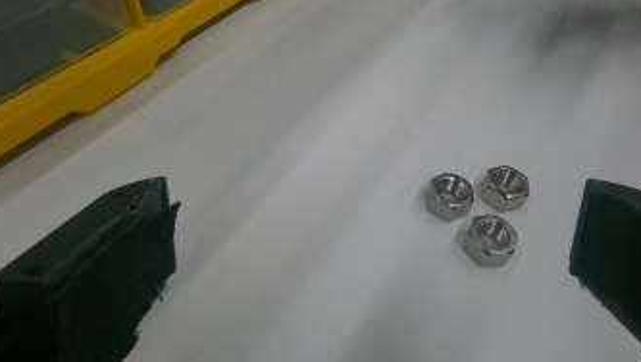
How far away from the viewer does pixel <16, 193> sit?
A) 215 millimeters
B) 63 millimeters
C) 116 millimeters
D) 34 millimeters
A
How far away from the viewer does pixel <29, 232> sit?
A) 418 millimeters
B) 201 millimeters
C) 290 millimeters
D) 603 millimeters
B
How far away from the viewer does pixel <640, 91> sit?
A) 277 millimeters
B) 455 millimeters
A
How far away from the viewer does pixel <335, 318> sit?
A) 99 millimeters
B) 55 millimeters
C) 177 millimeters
C
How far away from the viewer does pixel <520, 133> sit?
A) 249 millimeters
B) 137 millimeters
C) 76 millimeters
A
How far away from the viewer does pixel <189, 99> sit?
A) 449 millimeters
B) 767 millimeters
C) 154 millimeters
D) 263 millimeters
D
